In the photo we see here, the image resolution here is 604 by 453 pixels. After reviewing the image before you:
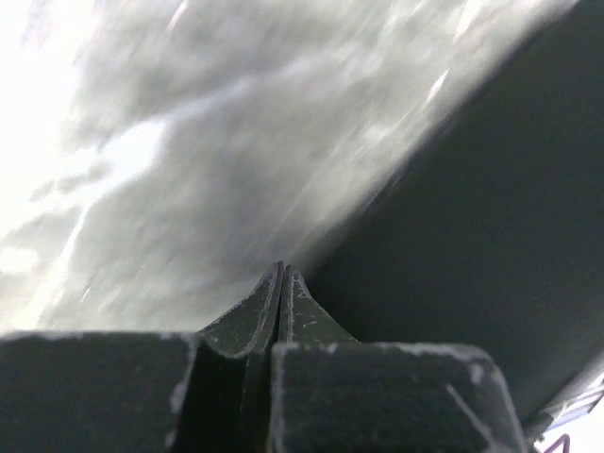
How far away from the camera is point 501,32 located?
0.160 metres

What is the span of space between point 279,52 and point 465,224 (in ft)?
0.341

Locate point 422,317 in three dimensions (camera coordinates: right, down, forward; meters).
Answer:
(0.052, 0.038, 0.158)

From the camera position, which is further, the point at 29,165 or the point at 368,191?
the point at 368,191

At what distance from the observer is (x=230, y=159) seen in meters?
0.135

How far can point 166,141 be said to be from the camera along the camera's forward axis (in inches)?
4.80

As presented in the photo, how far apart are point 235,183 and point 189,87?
1.49 inches

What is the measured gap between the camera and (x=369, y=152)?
16.0 cm

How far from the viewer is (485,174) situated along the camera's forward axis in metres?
0.162

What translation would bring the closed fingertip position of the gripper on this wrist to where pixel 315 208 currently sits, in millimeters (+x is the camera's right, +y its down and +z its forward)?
(12, -27, 13)

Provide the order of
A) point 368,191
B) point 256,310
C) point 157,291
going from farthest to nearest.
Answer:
point 368,191 → point 157,291 → point 256,310

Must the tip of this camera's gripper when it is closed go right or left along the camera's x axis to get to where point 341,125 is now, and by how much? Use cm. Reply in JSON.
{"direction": "right", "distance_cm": 2.2}

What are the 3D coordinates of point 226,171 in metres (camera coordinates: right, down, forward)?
(-0.027, -0.021, 0.136)

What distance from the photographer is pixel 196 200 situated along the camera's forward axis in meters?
0.137

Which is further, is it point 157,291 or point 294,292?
point 157,291

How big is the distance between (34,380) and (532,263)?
163mm

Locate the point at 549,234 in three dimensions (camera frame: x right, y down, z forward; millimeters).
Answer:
(100, 2, 147)

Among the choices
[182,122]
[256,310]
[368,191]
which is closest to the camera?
[256,310]

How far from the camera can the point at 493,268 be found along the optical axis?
0.497 ft

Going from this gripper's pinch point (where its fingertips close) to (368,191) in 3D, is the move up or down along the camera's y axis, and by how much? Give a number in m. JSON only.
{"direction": "up", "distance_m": 0.035}

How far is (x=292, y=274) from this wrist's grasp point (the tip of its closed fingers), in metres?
0.021

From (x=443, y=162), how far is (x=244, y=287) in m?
0.108

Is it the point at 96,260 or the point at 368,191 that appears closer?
the point at 96,260

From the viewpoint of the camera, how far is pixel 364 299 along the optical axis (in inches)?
6.65

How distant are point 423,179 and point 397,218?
0.071 ft

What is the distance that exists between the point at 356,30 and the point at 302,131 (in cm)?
4.0

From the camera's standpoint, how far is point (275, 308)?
98 millimetres
